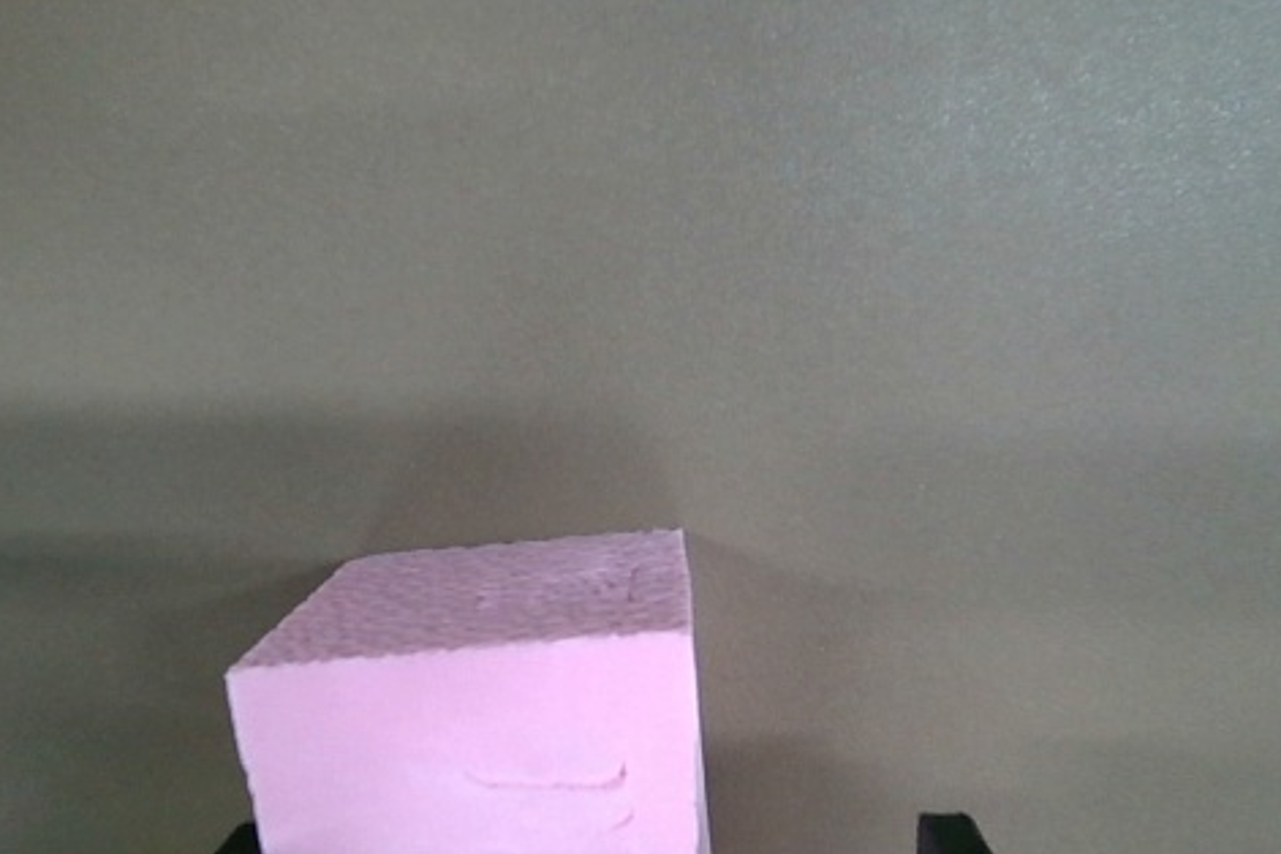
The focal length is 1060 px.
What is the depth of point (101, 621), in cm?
18.8
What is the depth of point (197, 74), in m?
0.17
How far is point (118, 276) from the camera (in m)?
0.18
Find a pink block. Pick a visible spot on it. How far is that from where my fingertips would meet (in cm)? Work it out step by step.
Where the fingertips would meet: at (609, 836), depth: about 16.4 cm
Pink block: at (469, 735), depth: about 12.8 cm
Ahead = object depth - fingertip depth = 12.8 - 16.4 = -3.6 cm
Right of the fingertips: about -1.5 cm
Down from the fingertips: about -2.5 cm
Straight-line distance = sqrt(ahead^2 + right^2 + down^2) = sqrt((-3.6)^2 + (-1.5)^2 + (-2.5)^2) = 4.6 cm
